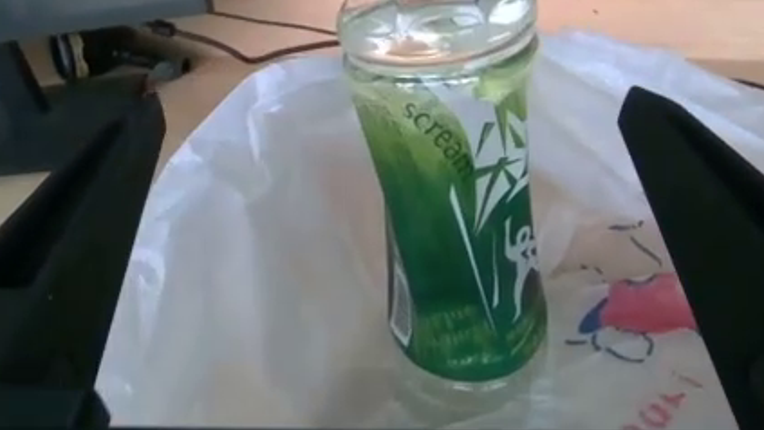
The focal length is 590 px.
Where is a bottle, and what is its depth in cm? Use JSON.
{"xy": [450, 152], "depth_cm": 18.9}
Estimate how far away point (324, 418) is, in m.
0.24
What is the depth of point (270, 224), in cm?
20.8
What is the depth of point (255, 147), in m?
0.21
